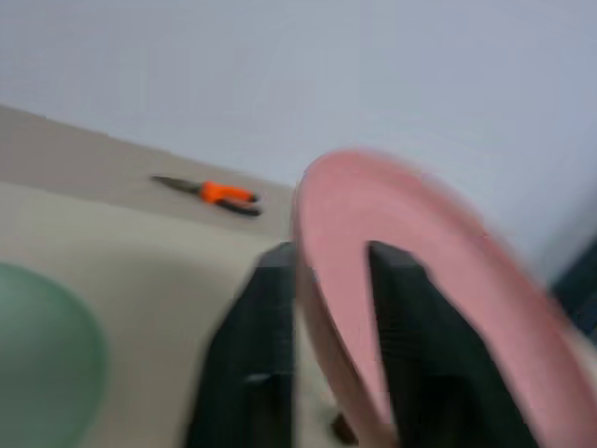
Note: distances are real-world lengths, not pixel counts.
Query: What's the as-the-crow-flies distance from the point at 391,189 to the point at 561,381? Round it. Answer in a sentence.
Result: Between the point at 391,189 and the point at 561,381, the distance is 14 centimetres.
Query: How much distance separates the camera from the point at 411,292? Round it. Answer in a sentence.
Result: The picture puts the point at 411,292 at a depth of 8 centimetres.
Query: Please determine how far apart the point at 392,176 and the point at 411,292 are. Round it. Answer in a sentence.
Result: In the real scene, the point at 392,176 and the point at 411,292 are separated by 18 centimetres, point to point.
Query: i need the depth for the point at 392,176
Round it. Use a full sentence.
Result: The camera's distance to the point at 392,176 comes out to 25 centimetres.
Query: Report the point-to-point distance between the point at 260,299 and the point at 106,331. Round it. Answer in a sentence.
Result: The direct distance between the point at 260,299 and the point at 106,331 works out to 27 centimetres.
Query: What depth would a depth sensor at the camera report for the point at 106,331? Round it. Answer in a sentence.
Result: The point at 106,331 has a depth from the camera of 29 centimetres.
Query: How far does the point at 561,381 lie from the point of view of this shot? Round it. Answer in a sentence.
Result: Measured from the camera, the point at 561,381 is 20 centimetres away.
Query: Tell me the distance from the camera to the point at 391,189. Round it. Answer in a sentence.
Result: Relative to the camera, the point at 391,189 sits at a depth of 25 centimetres.
